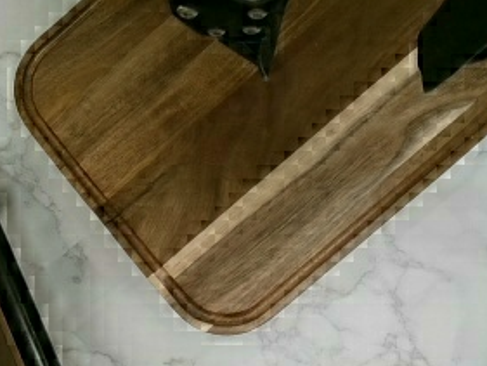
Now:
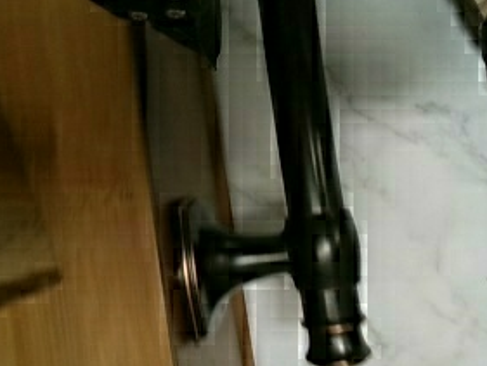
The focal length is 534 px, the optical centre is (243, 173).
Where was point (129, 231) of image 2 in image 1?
out of view
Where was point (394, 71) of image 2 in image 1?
[146, 345]
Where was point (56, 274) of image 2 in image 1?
out of view
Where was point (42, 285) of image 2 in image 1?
out of view
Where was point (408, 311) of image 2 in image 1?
out of view
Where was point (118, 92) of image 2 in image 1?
out of view
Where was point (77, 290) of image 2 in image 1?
out of view
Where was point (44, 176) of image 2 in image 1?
out of view
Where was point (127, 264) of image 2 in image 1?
out of view
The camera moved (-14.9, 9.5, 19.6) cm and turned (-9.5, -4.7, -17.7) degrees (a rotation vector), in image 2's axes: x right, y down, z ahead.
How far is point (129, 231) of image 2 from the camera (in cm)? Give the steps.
Same point in image 1: out of view, so can't triangulate
Depth by eye ≈ 16.1 cm
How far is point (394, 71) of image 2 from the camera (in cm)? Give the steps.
Same point in image 1: (146, 345)
Lens distortion: small
Without the rotation = (146, 345) rotated by (9.5, 4.7, 17.7) degrees = (161, 222)
Disparity in x = 161 − 394 = -233 px
Pixels from centre = 161 − 243 = -82 px
Depth = (focal length × move right − pixels from centre × move ahead) ÷ disparity = (534 × (-14.9) − (-82) × 19.6) ÷ (-233) = (-7956.6 − (-1607.2)) ÷ (-233) = -6349.4 ÷ (-233) = 27.3 cm
